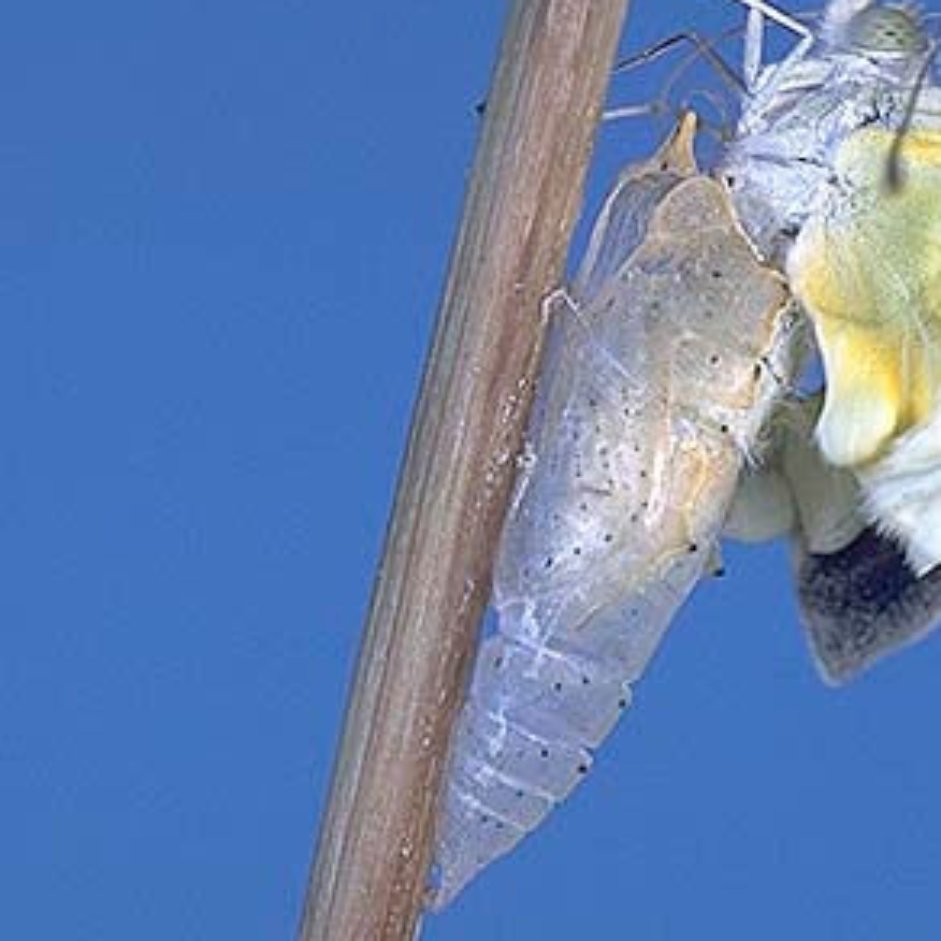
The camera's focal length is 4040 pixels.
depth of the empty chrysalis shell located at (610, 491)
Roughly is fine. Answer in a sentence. The depth of the empty chrysalis shell located at (610, 491) is 10cm.
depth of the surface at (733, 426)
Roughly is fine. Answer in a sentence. The depth of the surface at (733, 426) is 10cm.
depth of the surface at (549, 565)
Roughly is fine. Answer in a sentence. The depth of the surface at (549, 565) is 10cm.
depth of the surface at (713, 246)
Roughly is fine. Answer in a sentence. The depth of the surface at (713, 246) is 10cm.
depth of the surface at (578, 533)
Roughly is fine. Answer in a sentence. The depth of the surface at (578, 533) is 10cm.
